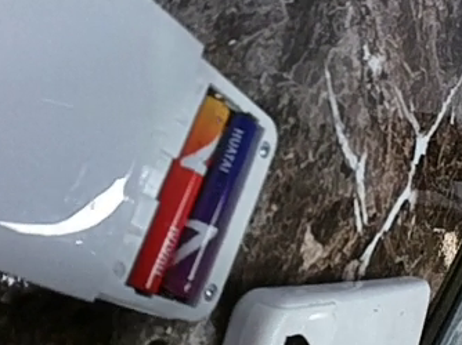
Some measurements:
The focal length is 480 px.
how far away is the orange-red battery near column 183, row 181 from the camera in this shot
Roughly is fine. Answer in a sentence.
The z-distance from the camera to the orange-red battery near column 183, row 181 is 9 centimeters.
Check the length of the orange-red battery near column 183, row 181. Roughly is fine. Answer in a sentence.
The true length of the orange-red battery near column 183, row 181, not its pixel size, is 4 centimeters.
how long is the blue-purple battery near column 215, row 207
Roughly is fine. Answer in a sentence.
From one end to the other, the blue-purple battery near column 215, row 207 is roughly 4 centimeters.
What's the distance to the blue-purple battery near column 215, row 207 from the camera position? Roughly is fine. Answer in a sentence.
By my estimate, the blue-purple battery near column 215, row 207 is 10 centimeters from the camera.
